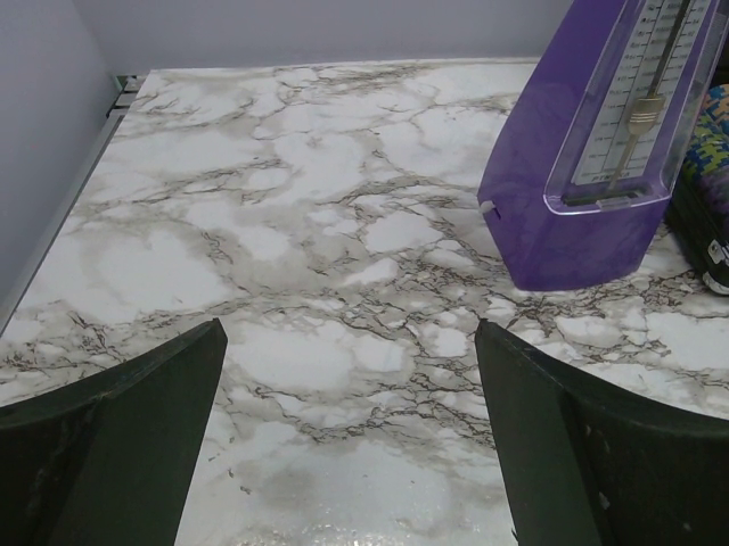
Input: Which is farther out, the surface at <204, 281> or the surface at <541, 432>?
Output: surface at <204, 281>
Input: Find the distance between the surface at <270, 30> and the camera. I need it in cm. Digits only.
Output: 47.3
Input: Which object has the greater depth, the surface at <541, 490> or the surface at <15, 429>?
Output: surface at <541, 490>
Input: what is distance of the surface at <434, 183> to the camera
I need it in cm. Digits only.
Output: 37.1
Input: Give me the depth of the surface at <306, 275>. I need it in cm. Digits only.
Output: 31.6
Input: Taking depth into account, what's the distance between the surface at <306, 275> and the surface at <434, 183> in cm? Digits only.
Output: 13.7
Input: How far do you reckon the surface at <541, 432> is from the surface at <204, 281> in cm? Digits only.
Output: 26.9
